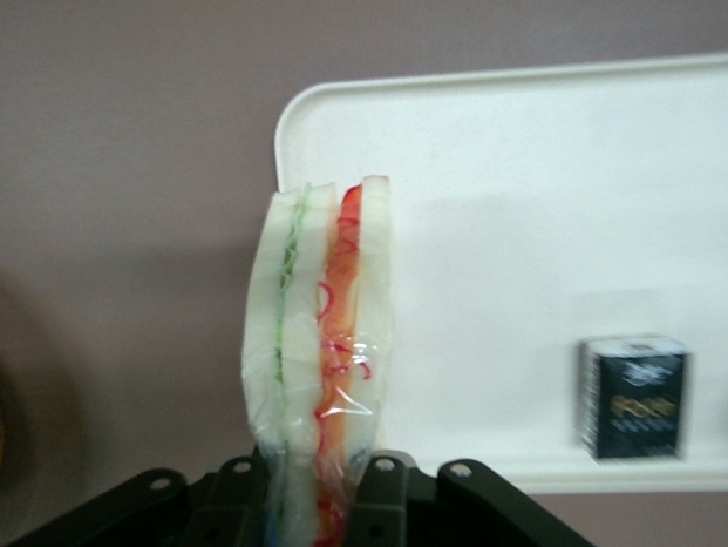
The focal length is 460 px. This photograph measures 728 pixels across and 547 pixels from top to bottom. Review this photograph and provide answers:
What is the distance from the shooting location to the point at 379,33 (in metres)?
0.262

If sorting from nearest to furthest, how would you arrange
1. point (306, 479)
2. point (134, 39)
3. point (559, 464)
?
point (306, 479), point (134, 39), point (559, 464)

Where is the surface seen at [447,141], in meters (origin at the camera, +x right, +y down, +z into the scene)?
(0.050, -0.078, 0.271)

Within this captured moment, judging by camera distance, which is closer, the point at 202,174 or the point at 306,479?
the point at 306,479

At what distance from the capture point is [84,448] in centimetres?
33.3

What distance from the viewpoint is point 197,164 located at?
286mm

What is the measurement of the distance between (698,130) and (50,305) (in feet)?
1.391

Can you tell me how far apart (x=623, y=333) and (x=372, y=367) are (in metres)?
0.218

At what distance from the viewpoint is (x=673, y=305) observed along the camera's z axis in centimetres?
28.1

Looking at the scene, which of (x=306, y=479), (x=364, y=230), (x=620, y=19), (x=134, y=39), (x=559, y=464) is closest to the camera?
(x=306, y=479)

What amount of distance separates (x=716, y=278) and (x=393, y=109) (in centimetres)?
22.3

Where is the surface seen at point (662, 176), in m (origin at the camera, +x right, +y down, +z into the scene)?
(0.176, -0.057, 0.266)

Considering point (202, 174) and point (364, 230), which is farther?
point (202, 174)

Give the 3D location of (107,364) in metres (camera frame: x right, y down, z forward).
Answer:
(-0.180, 0.064, 0.318)

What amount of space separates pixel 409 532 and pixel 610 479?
0.887ft

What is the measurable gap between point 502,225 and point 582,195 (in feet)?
0.163

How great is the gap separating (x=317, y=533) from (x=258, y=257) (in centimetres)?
9.0

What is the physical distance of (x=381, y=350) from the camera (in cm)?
14.4

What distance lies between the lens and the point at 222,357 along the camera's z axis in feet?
1.022

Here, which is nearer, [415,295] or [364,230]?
[364,230]

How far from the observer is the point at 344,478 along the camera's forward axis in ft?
0.419

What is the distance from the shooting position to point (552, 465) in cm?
30.8

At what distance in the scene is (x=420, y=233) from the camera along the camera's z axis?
0.283 m
